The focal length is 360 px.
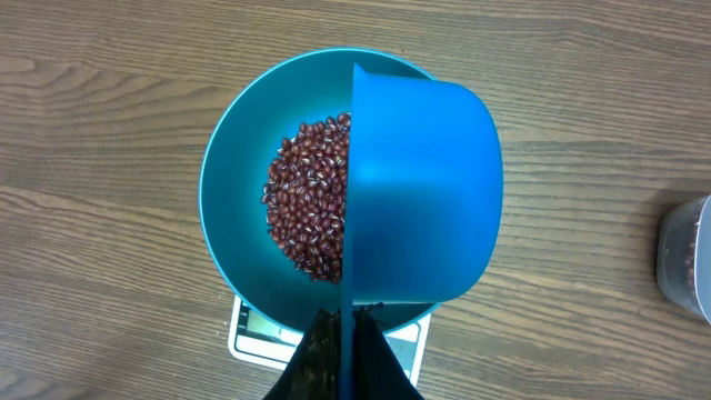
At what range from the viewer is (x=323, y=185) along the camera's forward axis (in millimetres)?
253

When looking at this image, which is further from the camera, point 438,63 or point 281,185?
point 438,63

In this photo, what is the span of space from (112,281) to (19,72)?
22.3cm

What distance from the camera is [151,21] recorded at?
33.6cm

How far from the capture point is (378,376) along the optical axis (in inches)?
2.38

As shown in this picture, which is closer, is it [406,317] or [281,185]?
[406,317]

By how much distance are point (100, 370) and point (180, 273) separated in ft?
0.357

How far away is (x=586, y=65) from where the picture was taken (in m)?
0.302

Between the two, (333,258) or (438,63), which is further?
(438,63)

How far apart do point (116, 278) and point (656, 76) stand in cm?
49.2

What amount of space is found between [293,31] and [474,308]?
0.937 feet

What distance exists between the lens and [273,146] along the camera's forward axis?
26.2 cm

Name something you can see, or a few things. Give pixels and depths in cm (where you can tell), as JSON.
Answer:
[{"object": "small blue scoop", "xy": [422, 190]}, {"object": "white scale", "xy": [247, 332], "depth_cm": 28.6}, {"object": "clear plastic tub", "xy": [688, 256]}, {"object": "blue bowl", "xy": [232, 190], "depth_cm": 23.6}]

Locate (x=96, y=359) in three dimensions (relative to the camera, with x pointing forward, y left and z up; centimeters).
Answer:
(31.0, 22.3, -14.0)

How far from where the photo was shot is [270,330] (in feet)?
0.933

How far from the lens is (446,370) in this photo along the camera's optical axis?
0.288m

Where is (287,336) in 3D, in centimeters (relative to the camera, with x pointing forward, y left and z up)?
(28.3, 5.2, -10.8)

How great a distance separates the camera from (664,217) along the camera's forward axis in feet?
0.937
